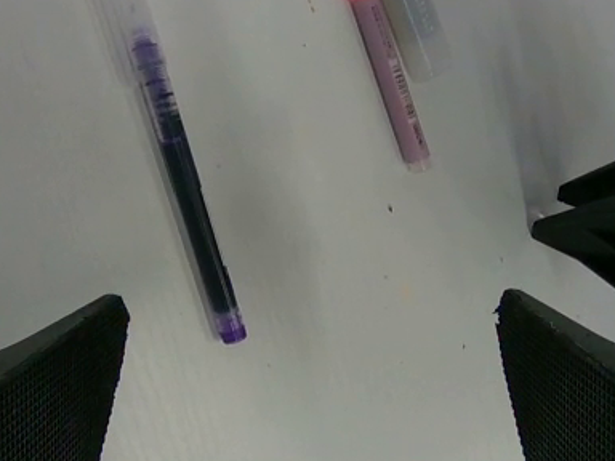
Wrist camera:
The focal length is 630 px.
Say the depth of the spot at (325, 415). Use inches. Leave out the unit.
10.4

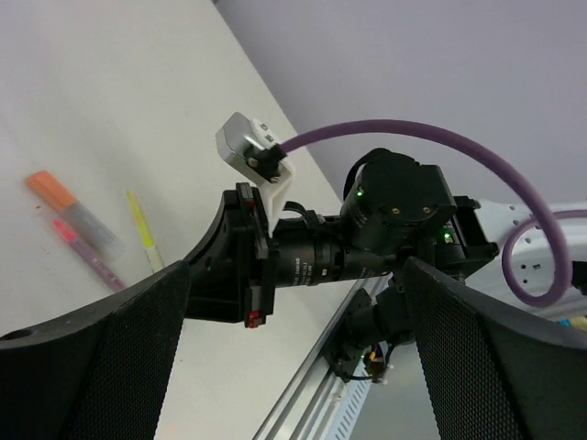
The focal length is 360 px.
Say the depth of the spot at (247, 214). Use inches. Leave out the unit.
10.1

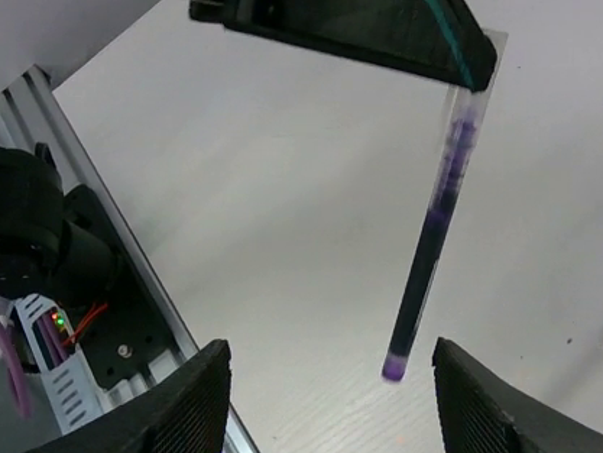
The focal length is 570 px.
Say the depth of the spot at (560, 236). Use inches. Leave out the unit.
14.4

